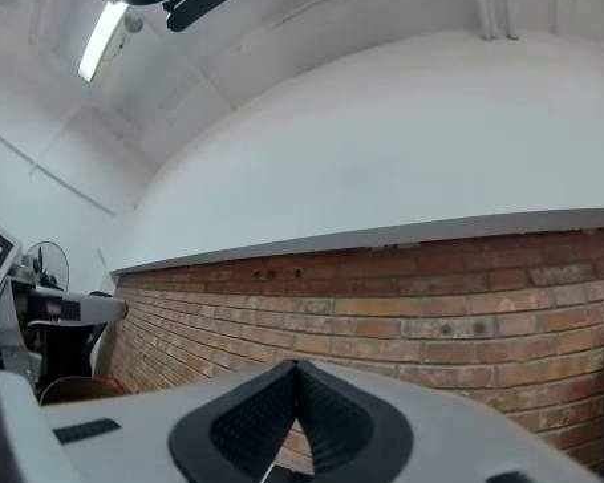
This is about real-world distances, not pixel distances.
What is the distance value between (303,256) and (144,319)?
129.2 centimetres

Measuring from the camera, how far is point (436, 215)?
42.5cm

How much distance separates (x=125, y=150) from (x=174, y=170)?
1498 millimetres

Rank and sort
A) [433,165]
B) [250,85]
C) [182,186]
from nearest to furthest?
1. [433,165]
2. [182,186]
3. [250,85]

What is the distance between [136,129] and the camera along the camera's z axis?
2214 mm

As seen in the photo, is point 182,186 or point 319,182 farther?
point 182,186

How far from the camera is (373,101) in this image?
0.80 meters

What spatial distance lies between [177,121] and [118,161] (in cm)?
126.4

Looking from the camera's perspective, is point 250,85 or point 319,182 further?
point 250,85

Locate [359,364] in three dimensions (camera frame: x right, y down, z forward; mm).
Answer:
(154, 320, 460)

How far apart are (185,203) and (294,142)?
2.829ft

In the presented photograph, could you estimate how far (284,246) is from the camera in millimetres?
653

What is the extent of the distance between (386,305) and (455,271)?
0.691 feet

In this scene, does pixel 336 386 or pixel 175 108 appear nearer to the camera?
pixel 336 386

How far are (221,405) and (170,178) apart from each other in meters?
2.45

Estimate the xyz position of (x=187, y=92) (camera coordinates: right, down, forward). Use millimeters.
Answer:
(-1209, -1659, 1761)

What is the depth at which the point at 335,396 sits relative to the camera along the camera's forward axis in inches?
2.68

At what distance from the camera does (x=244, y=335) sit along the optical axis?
0.68 meters

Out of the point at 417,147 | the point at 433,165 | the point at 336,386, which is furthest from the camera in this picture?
the point at 417,147

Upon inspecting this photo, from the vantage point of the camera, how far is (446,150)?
1.629 ft

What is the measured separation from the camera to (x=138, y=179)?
2.57m

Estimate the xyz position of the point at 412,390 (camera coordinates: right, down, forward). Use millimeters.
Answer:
(47, 60, 64)

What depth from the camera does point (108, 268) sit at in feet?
6.32
